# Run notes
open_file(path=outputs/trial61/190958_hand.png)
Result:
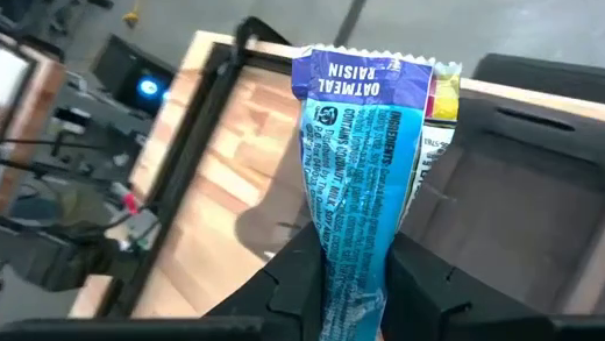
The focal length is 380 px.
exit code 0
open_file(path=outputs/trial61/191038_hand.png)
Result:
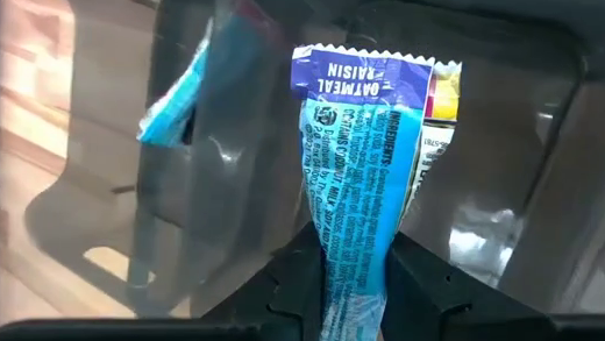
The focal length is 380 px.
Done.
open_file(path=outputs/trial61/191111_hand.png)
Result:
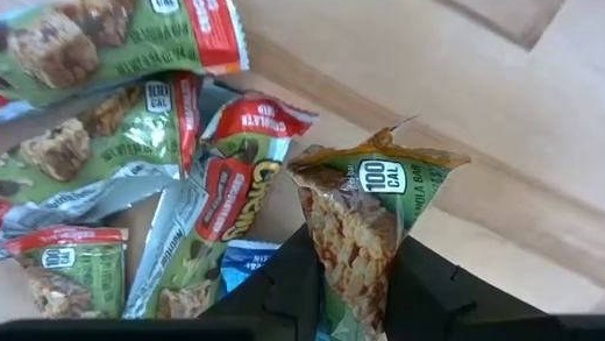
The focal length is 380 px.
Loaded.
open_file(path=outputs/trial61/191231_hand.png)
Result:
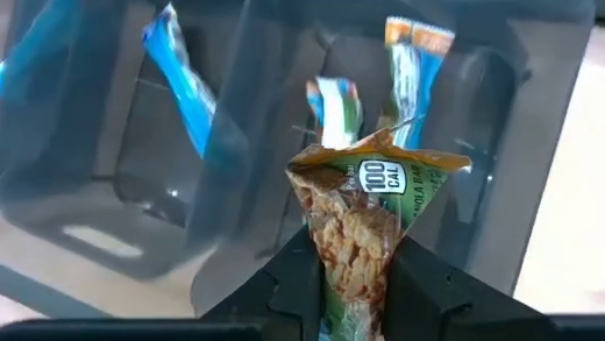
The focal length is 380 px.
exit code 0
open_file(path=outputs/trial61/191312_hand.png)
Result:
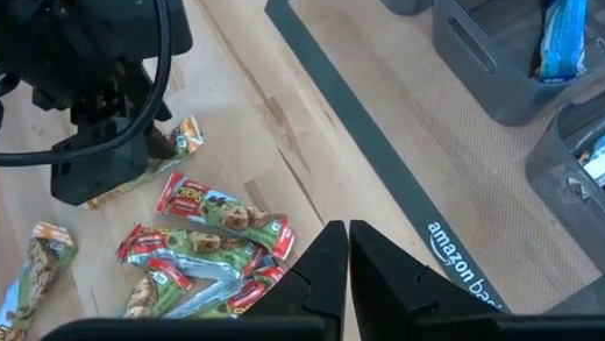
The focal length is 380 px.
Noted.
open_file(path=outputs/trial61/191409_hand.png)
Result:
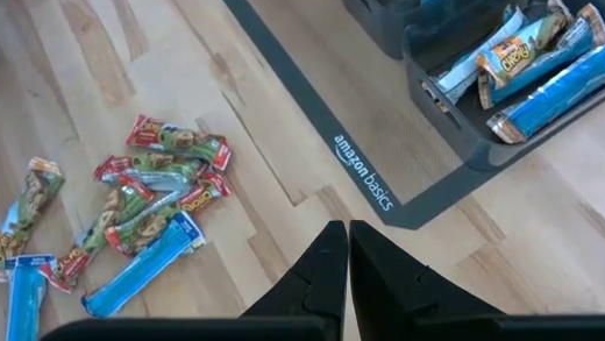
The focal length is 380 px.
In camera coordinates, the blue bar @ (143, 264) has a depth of 1.2 feet.
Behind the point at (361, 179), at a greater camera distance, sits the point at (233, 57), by 0.3 feet.
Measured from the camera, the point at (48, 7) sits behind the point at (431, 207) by 0.7 feet.
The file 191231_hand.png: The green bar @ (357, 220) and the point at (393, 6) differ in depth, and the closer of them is the green bar @ (357, 220).
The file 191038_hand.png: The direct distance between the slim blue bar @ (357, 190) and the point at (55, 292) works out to 1.4 feet.
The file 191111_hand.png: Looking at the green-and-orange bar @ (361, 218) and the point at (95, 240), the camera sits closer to the green-and-orange bar @ (361, 218).
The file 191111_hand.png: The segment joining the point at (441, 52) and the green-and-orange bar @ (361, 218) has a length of 0.2 feet.
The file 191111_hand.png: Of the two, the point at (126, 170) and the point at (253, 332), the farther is the point at (126, 170).
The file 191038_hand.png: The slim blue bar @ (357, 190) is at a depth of 0.3 feet.
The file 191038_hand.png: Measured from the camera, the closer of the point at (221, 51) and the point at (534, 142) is the point at (534, 142).
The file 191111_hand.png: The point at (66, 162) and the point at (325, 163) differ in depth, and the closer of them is the point at (325, 163).
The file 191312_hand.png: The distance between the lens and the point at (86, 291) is 1.1 feet.
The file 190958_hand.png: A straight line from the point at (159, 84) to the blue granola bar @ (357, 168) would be 6.4 feet long.
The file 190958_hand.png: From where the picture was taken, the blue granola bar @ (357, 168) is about 0.3 feet away.
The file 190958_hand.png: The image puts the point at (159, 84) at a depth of 6.1 feet.
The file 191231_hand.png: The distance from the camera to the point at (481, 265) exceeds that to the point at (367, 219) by 0.4 feet.
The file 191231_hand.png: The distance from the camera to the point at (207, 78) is 0.9 feet.
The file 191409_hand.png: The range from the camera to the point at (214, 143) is 1.3 feet.
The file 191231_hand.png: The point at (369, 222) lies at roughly 0.3 feet from the camera.
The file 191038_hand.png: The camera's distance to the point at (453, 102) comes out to 0.3 feet.
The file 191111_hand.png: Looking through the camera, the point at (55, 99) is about 0.4 feet away.
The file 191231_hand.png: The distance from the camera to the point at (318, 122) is 0.7 feet.
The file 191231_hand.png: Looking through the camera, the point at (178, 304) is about 0.9 feet away.
